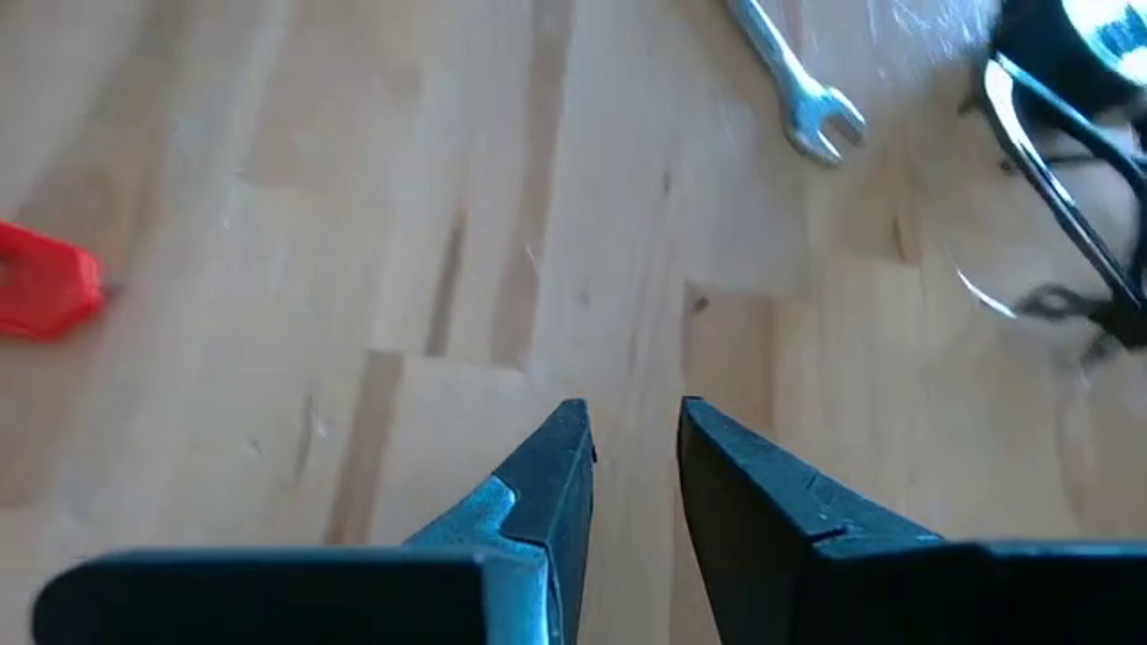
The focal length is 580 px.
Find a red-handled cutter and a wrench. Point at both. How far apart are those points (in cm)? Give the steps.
Red-handled cutter: pixel (49, 271), depth ≈ 13.5 cm
Wrench: pixel (814, 101), depth ≈ 20.6 cm
Offset across the image ≈ 21.8 cm
Depth offset = 20.6 - 13.5 = 7.1 cm
Total distance = sqrt(offset across the image^2 + depth offset^2) = sqrt(21.8^2 + 7.1^2) = 22.9 cm
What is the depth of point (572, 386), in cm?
16.1
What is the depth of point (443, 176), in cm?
17.2
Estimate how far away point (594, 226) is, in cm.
17.7
